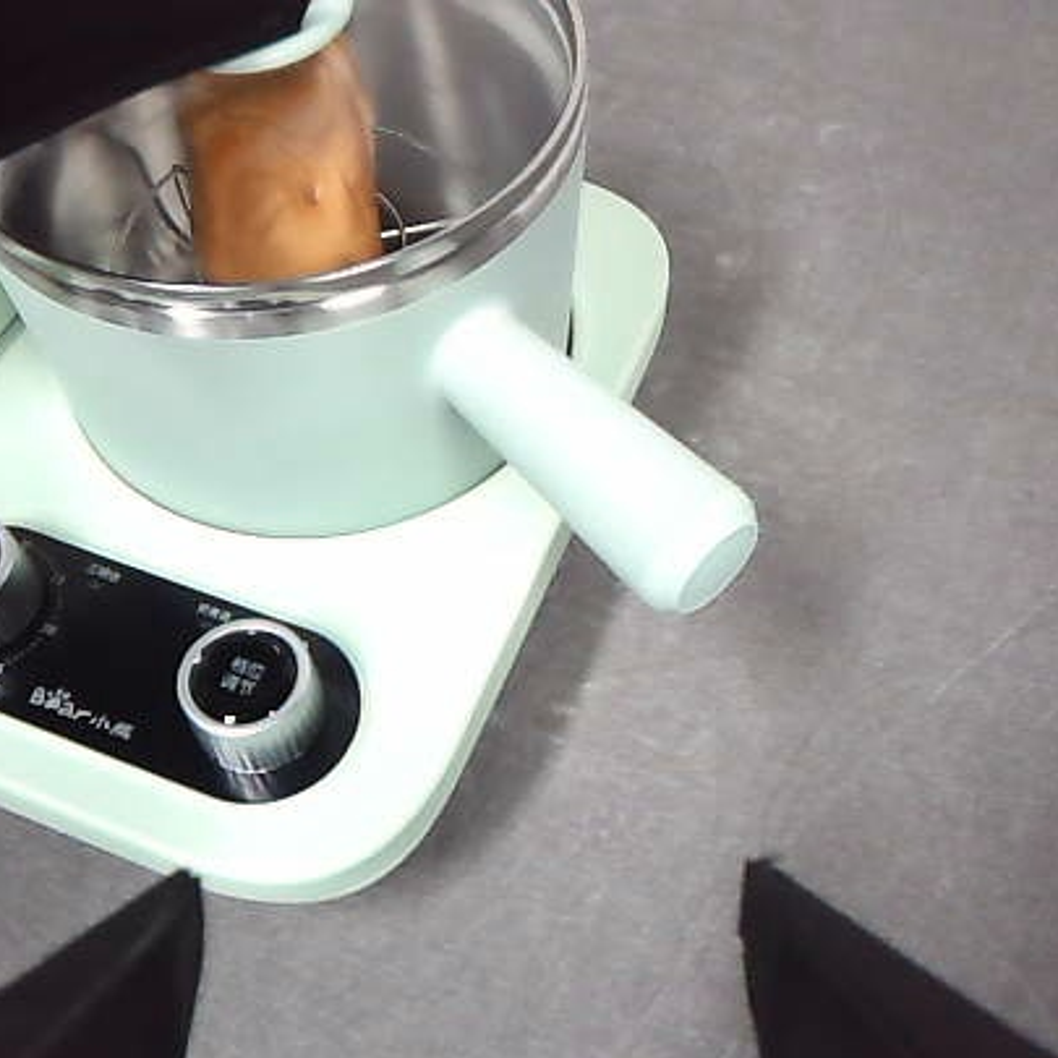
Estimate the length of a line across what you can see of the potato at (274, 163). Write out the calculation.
True span ≈ 4.5 cm
Opposite edges: (190, 174), (372, 151)
Span in pixels = √((372 - 190)² + (174 - 151)²) = 183 px
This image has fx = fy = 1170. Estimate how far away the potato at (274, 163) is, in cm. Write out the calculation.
Distance = focal length · true span / span in pixels = 1170 · 4.5 / 183 = 28.8 cm
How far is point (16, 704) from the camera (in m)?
0.303
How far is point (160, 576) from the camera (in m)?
0.323
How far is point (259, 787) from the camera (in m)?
0.288
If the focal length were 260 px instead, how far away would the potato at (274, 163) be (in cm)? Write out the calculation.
Distance = focal length · true span / span in pixels = 260 · 4.5 / 183 = 6.4 cm
